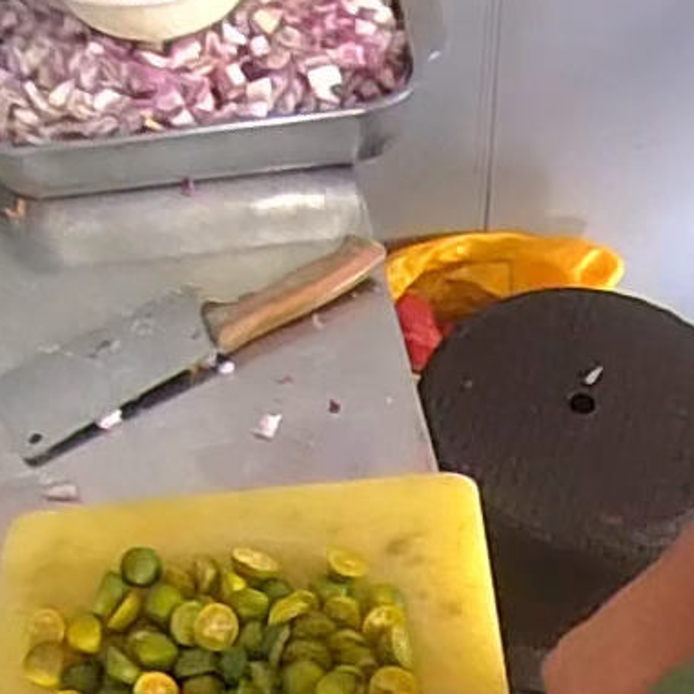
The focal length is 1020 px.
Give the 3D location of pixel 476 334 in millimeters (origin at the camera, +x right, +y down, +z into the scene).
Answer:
(124, -12, 985)

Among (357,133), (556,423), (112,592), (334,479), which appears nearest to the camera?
(112,592)

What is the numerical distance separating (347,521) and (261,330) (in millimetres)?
182

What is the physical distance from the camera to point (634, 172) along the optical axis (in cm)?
137.2

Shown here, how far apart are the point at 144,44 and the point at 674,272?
35.55 inches

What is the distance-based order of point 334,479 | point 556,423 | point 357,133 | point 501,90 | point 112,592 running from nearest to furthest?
point 112,592
point 334,479
point 357,133
point 556,423
point 501,90

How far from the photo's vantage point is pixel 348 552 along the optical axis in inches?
23.98

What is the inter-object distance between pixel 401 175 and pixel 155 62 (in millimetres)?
540

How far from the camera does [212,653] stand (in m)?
0.572

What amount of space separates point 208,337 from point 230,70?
245mm

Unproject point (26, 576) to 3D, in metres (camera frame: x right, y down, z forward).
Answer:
(-0.197, 0.141, 0.625)

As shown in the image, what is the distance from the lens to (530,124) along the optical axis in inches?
51.26

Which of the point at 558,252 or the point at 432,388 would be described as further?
the point at 558,252

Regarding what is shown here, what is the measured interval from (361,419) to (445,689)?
0.207 meters

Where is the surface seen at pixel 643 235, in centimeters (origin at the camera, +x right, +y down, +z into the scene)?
(41.6, -15.6, 144.0)

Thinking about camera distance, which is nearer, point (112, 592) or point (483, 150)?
point (112, 592)

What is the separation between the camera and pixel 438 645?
0.584 metres

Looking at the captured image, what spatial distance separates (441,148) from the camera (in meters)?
1.313

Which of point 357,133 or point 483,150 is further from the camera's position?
point 483,150

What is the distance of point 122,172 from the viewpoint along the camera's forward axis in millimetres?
875

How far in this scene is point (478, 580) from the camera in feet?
1.982

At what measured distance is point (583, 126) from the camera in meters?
1.311

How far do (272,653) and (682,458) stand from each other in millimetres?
494
